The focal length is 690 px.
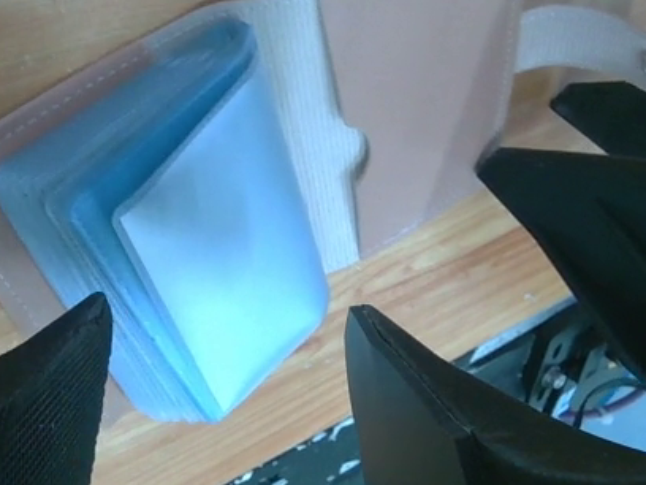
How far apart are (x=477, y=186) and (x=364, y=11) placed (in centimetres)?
9.4

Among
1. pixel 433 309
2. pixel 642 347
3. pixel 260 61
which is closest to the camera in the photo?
pixel 260 61

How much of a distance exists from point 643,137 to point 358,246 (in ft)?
0.373

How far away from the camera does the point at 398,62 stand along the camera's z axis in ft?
0.606

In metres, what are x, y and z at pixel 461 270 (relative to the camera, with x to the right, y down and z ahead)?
(0.058, 0.012, 0.301)

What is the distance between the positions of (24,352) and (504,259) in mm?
251

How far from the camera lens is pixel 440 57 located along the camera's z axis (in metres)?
0.192

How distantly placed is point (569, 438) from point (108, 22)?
12.1 centimetres

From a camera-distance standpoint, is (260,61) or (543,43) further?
(543,43)

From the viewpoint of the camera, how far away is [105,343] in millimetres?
135

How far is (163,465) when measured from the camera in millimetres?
243

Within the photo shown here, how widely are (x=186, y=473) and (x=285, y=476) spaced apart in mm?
61

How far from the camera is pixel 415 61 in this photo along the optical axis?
0.188 meters

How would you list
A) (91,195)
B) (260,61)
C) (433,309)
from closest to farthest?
(91,195) < (260,61) < (433,309)

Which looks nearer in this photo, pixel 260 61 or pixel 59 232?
pixel 59 232

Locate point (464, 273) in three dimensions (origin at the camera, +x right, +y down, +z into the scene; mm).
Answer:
(60, 13, 304)

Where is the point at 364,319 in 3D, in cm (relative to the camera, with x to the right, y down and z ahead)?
(0.8, 1.5, 13.4)

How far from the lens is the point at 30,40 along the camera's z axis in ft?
0.445

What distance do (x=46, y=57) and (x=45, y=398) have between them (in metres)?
0.081

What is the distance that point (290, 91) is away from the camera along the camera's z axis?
0.173 metres

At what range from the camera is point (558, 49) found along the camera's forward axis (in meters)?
0.243

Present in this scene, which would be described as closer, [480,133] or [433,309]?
[480,133]

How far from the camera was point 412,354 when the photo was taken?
111 millimetres
